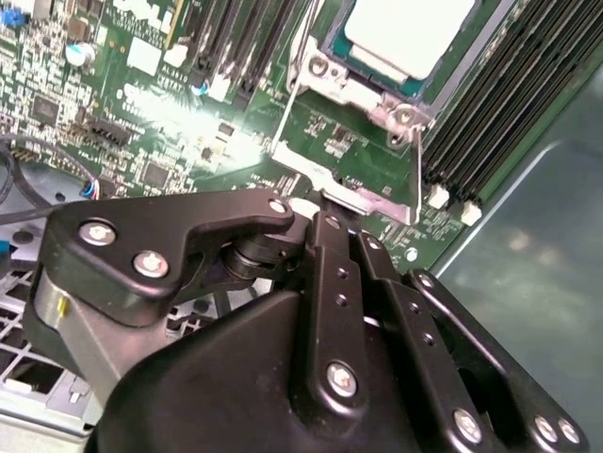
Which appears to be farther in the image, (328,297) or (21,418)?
(21,418)

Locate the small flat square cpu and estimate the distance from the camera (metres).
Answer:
[410, 28], 0.154 metres

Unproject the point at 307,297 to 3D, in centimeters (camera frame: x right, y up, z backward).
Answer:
(0.2, -1.6, -8.4)

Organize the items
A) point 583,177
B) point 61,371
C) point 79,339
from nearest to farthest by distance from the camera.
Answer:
point 79,339 < point 583,177 < point 61,371

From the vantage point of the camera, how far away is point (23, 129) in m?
0.184

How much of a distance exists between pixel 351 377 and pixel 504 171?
0.556ft

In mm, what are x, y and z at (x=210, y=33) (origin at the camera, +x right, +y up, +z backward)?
(-38, 81, -158)

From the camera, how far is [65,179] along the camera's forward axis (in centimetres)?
20.9

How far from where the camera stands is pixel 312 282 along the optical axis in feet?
0.285

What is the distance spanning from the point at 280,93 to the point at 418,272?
104 mm

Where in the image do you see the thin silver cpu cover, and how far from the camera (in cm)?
(372,93), 17.0 cm

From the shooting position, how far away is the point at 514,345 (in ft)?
0.497

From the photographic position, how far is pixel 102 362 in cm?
6.3

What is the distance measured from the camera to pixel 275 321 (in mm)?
78

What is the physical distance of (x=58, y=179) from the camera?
0.685 ft

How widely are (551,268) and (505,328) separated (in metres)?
0.032

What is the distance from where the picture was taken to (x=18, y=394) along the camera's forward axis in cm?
16.1

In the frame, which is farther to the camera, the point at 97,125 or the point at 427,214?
the point at 427,214

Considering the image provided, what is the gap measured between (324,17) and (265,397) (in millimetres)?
152
